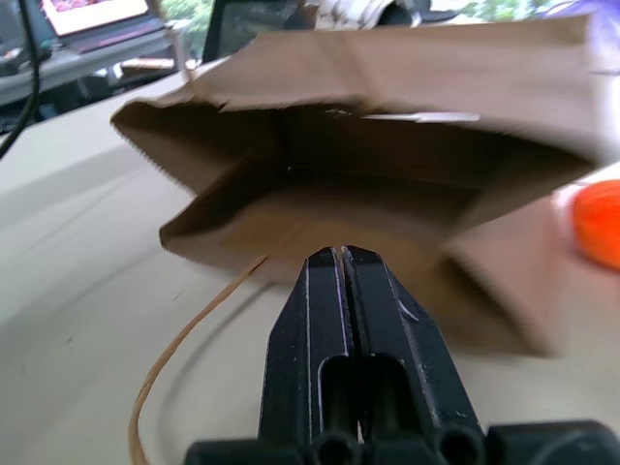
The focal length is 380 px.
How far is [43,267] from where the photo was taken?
25.6 centimetres

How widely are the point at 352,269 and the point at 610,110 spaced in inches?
4.41

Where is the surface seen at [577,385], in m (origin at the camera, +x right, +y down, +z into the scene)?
(0.108, 0.060, 0.148)

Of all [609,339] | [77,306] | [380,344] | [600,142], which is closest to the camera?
[380,344]

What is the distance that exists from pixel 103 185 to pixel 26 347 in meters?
0.17

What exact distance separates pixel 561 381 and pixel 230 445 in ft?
0.50

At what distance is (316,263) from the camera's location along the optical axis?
0.265 ft

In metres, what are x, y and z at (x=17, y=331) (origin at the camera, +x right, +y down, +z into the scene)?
(-0.164, 0.056, 0.214)

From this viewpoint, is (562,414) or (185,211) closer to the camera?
(562,414)

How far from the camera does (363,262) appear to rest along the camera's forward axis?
0.262 ft

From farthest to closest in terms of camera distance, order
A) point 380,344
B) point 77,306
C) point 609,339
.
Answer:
point 77,306 > point 609,339 > point 380,344

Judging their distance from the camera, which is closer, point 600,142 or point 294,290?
point 294,290

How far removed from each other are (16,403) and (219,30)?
1.12 metres

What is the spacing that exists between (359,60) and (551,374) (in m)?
0.15

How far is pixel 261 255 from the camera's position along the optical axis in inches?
7.89

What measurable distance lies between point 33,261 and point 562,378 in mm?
318

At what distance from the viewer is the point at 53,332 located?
0.21m

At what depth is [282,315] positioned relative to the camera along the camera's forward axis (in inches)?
2.80

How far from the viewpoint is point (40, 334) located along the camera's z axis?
0.691 feet

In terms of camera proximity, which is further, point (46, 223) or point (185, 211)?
point (46, 223)

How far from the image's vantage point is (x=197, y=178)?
218 millimetres

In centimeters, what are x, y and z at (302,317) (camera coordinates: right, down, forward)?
(0.0, 1.5, 6.8)

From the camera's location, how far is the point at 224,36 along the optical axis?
1058 mm
